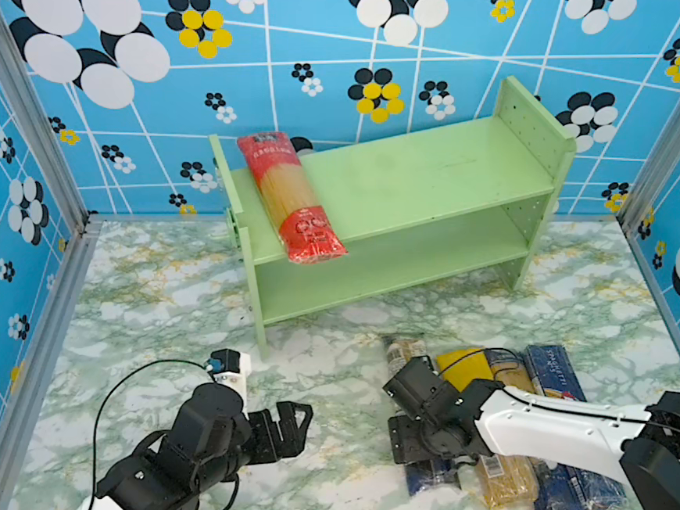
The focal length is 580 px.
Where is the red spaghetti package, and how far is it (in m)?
(309, 233), 0.764 m
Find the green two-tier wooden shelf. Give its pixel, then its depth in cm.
(452, 202), 87.3 cm
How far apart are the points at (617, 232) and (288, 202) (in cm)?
76.7
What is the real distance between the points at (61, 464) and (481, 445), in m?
0.646
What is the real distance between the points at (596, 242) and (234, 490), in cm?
89.1
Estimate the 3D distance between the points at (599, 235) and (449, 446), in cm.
72.4
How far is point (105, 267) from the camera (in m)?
1.150
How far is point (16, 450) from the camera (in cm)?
93.2
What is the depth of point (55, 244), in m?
1.188
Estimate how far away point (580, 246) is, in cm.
117.4
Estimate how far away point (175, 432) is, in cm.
60.3
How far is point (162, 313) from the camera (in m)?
1.078
